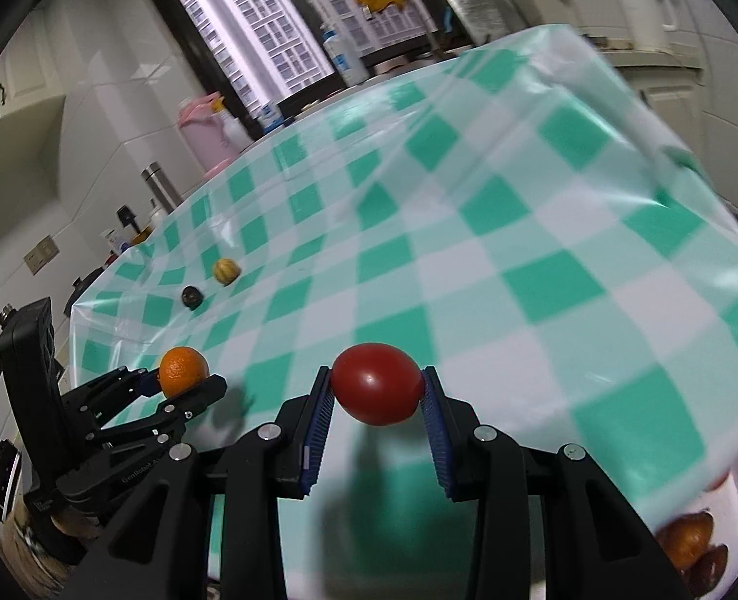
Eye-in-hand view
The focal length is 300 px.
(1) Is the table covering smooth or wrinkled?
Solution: The table covering is wrinkled, with visible folds toward the far side.
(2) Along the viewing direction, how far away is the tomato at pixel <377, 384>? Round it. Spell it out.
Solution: Eleven centimetres
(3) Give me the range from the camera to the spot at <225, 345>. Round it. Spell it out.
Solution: Thirty-one centimetres
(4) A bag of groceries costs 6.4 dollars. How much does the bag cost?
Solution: The bag costs 6.4 dollars.
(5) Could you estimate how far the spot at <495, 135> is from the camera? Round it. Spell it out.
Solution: Twenty-four centimetres
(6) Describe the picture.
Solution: Two black grippers hold a red tomato and an orange fruit over a green and white checked tablecloth in a tiled kitchen, with a window behind.
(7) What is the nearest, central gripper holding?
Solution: A shiny, round red tomato
